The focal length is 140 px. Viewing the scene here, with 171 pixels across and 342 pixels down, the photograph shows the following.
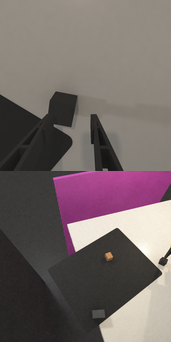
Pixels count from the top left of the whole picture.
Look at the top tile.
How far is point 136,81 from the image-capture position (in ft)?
0.581

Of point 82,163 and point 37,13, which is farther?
point 82,163

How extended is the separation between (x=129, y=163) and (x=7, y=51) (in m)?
0.238

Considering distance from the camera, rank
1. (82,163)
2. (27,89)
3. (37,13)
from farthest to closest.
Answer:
(82,163)
(27,89)
(37,13)

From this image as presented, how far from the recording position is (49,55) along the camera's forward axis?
0.169 metres

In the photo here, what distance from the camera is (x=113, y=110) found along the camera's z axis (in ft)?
0.624

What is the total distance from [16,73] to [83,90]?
3.46 inches

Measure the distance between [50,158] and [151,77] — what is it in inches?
7.47

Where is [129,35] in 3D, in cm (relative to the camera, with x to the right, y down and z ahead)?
(5.1, -5.7, 16.0)

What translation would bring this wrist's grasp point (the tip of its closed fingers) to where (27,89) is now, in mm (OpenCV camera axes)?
(-63, -31, 40)

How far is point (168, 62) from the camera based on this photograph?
16.9 cm

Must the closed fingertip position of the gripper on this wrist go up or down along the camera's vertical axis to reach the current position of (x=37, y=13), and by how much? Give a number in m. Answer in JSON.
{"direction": "up", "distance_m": 0.117}

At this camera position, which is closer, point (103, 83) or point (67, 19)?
point (67, 19)

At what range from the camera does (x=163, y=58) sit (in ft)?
0.549

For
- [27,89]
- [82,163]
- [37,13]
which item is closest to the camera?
[37,13]

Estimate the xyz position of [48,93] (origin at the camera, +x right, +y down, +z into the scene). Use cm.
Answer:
(-4.9, 1.1, 18.5)

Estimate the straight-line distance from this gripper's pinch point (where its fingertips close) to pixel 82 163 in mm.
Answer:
117

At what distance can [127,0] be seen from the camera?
0.149m

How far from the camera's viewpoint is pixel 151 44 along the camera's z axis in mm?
163

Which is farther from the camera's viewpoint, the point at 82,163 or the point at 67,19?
the point at 82,163

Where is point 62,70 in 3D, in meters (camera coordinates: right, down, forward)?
(-0.029, -0.019, 0.175)

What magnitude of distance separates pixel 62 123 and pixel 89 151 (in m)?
0.081

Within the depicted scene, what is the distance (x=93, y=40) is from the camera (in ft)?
0.534

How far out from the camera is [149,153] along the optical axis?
21.1 centimetres

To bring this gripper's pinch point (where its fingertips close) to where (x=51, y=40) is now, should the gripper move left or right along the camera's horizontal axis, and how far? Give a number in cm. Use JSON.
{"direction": "left", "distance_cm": 2.6}

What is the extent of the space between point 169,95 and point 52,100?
0.489ft

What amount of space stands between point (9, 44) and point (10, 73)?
36mm
